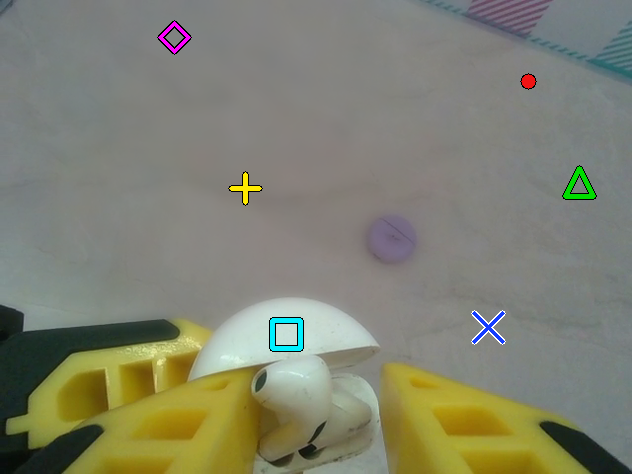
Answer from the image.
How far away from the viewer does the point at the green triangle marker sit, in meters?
0.440 metres
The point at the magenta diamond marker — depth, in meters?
0.488 metres
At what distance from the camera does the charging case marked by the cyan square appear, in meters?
0.088 metres
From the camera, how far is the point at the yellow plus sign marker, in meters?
0.430 metres
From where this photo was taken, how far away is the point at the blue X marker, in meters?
0.390 metres
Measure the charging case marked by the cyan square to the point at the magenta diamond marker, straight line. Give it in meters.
0.515 metres
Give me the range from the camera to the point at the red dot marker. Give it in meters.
0.480 metres
